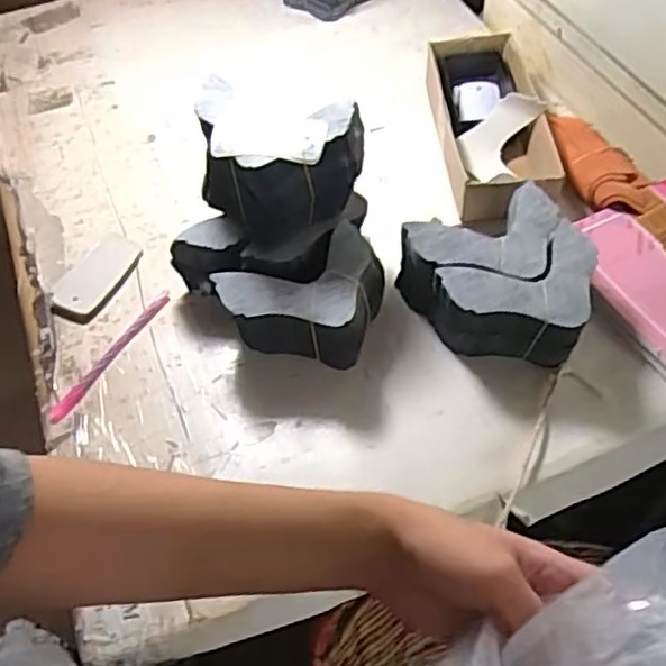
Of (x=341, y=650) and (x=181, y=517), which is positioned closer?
(x=181, y=517)

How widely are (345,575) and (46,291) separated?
22.37 inches

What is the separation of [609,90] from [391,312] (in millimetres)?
401

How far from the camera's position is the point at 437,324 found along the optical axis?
2.425ft

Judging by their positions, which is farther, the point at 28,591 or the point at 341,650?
the point at 341,650

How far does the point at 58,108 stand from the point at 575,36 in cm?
71.0

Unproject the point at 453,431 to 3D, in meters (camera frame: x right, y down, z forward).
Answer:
(0.114, 0.094, 0.690)

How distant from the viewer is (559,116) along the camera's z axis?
926mm

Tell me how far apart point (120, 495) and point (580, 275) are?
47.5 centimetres

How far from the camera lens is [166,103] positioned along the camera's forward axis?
102.3 centimetres

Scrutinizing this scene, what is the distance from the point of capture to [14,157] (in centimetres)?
97.1

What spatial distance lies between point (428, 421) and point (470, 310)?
0.114 meters

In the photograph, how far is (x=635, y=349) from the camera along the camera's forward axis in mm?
727

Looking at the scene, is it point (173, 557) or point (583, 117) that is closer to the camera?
point (173, 557)

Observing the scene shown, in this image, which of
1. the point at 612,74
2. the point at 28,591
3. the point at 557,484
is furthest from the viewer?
the point at 612,74

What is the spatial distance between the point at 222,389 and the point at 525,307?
307mm

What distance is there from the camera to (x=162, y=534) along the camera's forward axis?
1.253ft

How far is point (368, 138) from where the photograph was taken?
3.085 ft

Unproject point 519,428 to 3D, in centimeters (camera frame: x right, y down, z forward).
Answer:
(17.6, 9.0, 68.7)

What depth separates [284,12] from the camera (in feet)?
3.773

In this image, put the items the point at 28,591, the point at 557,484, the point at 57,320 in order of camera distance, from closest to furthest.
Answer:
the point at 28,591
the point at 557,484
the point at 57,320

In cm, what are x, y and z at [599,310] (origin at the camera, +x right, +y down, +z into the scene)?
(28.2, -2.4, 77.2)

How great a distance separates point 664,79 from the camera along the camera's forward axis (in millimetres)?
829
